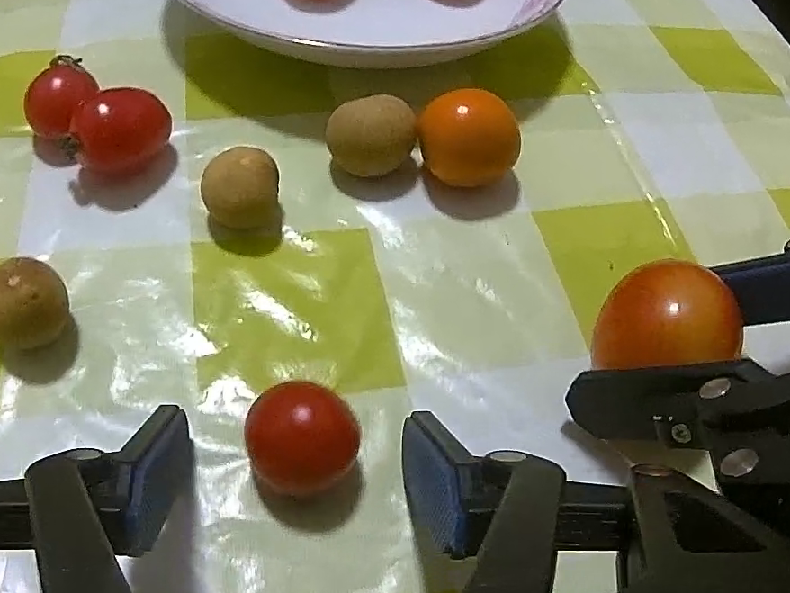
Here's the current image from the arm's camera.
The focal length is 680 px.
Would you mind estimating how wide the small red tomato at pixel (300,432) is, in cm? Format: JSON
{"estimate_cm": 2.5}
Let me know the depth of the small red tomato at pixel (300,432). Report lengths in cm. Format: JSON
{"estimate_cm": 14.0}
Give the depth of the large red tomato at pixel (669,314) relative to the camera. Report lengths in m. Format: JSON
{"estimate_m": 0.145}
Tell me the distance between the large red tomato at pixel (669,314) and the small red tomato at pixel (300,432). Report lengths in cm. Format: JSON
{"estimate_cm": 9.2}
